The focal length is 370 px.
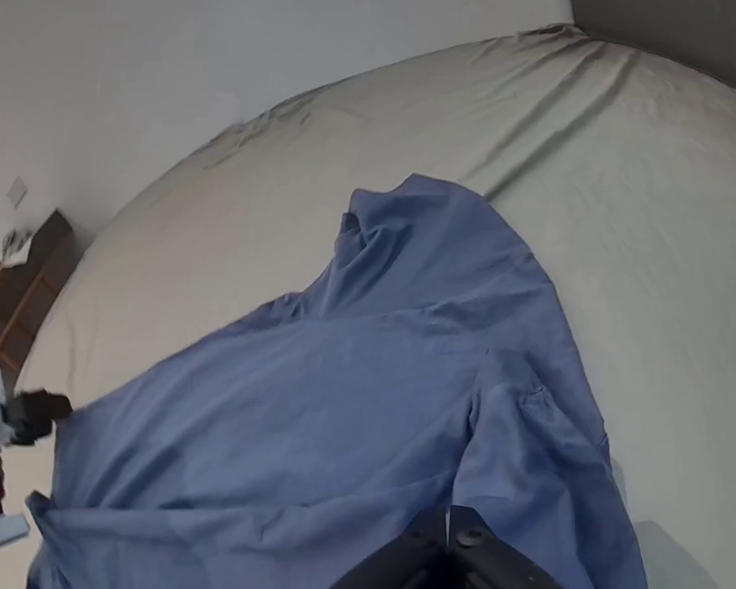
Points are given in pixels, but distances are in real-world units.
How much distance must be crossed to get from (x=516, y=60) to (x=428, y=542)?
94.1cm

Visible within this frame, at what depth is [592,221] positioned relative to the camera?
0.269 m

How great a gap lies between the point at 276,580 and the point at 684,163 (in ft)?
1.724

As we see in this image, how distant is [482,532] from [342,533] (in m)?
0.145

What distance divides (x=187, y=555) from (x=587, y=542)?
0.279 m

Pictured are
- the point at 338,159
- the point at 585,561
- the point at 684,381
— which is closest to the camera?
the point at 585,561

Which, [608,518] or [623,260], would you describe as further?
[623,260]

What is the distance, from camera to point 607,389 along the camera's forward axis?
0.174 m

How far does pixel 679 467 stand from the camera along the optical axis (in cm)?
12.5

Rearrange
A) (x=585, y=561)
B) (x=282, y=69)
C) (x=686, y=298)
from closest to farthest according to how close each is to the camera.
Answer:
(x=585, y=561)
(x=686, y=298)
(x=282, y=69)

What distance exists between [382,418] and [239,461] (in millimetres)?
116

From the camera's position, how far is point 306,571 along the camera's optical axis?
181mm

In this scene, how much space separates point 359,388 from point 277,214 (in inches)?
13.44

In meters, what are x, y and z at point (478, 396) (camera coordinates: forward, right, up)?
(0.190, 0.060, -0.056)

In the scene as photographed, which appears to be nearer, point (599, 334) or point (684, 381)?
point (684, 381)

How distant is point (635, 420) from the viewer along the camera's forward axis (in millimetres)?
154

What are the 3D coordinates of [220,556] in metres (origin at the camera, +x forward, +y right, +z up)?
(0.207, -0.119, -0.178)

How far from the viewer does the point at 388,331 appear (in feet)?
0.874

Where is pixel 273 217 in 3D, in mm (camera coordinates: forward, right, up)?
(509, -135, 110)

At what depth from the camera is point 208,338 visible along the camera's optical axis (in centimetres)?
36.5

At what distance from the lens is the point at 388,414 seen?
22.2cm

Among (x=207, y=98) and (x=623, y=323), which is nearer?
(x=623, y=323)

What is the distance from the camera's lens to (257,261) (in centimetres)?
43.9
